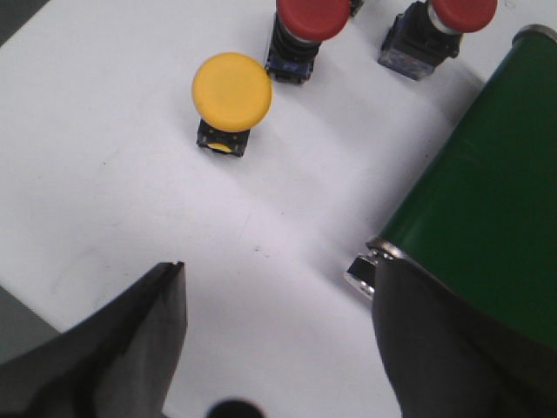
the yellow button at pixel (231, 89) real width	37 mm
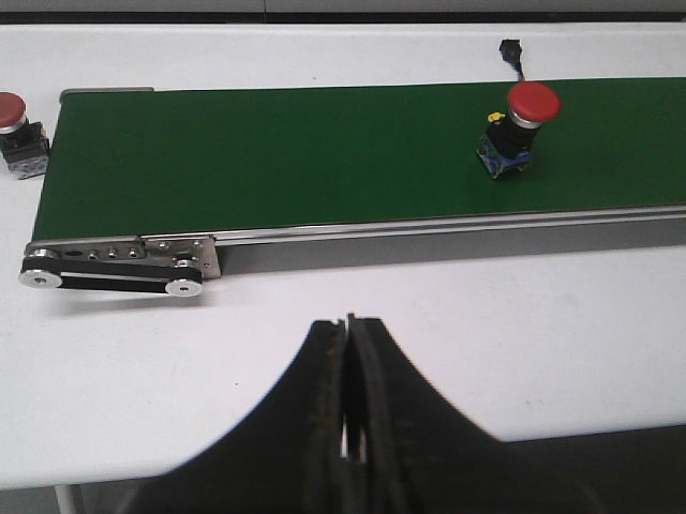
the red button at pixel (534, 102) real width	38 mm
